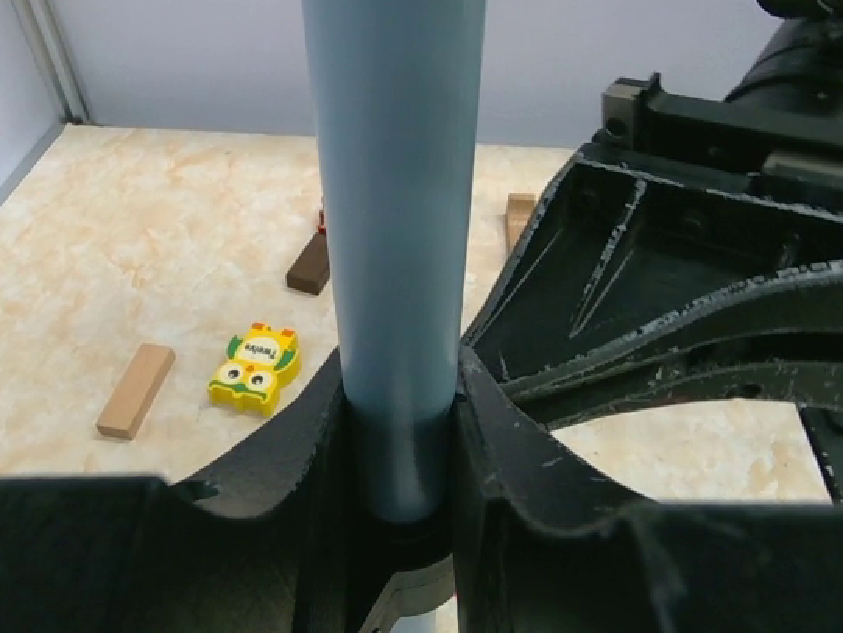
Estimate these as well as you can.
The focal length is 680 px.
(1) Measure the width of the yellow owl block @ (262, 365) from the image.
(A) 10.9 centimeters
(B) 5.2 centimeters
Solution: (B) 5.2 centimeters
(2) Tell me the distance from the viewpoint to the wooden block @ (151, 362).
(A) 29.0 centimeters
(B) 50.4 centimeters
(C) 16.7 centimeters
Solution: (B) 50.4 centimeters
(3) depth from camera for the yellow owl block @ (262, 365)
(A) 16.8 centimeters
(B) 24.1 centimeters
(C) 49.4 centimeters
(D) 34.5 centimeters
Solution: (C) 49.4 centimeters
(4) Estimate the true distance between the wooden block @ (151, 362) and the yellow owl block @ (262, 365).
(A) 18.4 centimeters
(B) 8.6 centimeters
(C) 4.0 centimeters
Solution: (B) 8.6 centimeters
